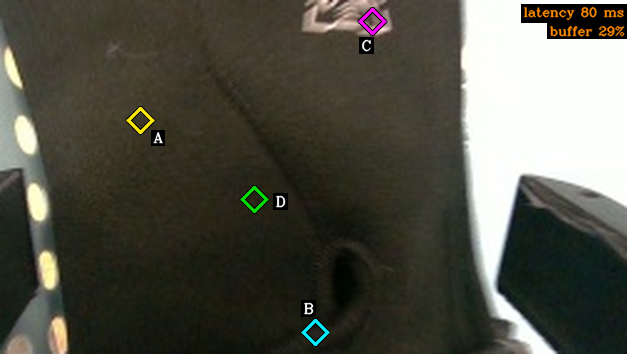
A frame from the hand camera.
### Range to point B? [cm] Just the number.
9.1

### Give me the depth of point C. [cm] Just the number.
9.6

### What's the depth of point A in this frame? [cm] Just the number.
8.9

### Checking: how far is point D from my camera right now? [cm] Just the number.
9.0

